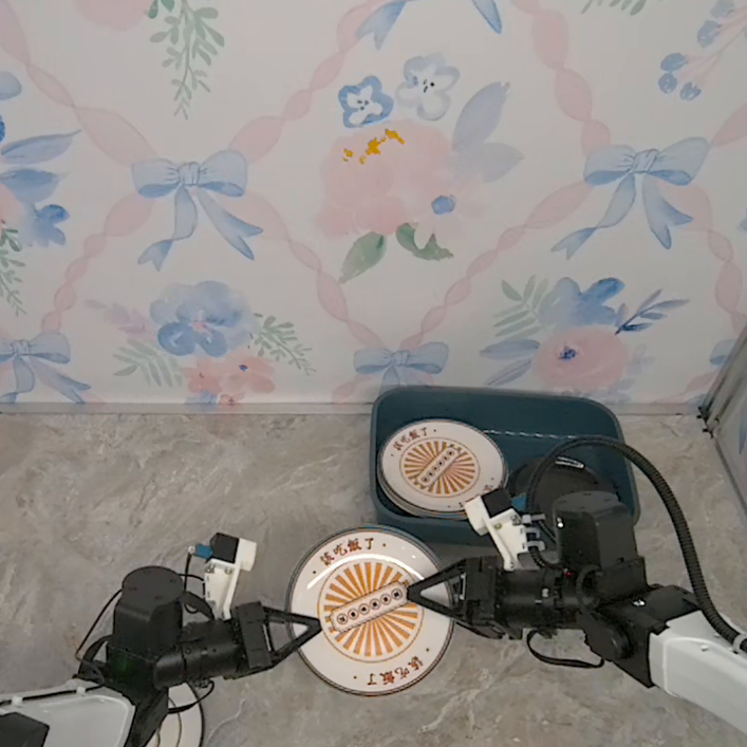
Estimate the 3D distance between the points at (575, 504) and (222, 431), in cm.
62.5
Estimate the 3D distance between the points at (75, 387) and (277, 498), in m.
0.382
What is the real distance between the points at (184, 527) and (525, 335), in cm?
57.5
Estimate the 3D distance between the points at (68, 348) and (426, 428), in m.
0.548
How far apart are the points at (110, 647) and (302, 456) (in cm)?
52.8
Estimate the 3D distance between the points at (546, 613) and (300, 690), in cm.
33.2
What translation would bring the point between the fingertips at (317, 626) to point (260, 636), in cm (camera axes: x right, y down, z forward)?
-5.8, 0.0, -6.4
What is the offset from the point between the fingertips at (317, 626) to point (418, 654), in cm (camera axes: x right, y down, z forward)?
10.6, 2.7, -1.9
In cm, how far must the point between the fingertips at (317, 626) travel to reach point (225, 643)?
11.6
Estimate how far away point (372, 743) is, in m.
0.901
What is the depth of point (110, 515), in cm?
110.5
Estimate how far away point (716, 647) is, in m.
0.583
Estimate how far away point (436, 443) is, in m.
1.160
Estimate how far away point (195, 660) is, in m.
0.765
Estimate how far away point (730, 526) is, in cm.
109.5
